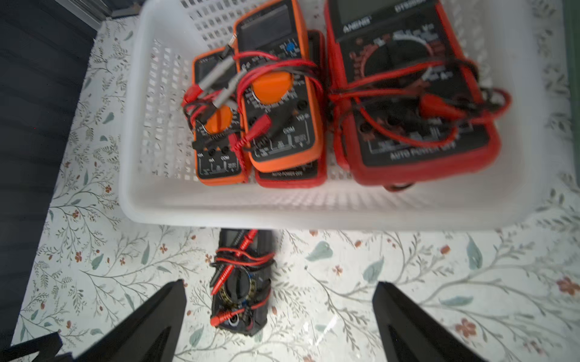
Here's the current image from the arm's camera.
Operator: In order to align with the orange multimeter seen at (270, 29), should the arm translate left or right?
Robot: Left
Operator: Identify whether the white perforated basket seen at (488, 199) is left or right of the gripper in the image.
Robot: Right
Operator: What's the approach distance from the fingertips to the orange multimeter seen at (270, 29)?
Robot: 19.7 centimeters
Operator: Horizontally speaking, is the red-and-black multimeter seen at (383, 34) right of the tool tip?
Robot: Yes
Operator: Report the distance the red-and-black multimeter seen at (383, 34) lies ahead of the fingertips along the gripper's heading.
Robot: 14.0 centimeters
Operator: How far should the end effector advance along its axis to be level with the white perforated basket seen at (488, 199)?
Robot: 5.0 centimeters
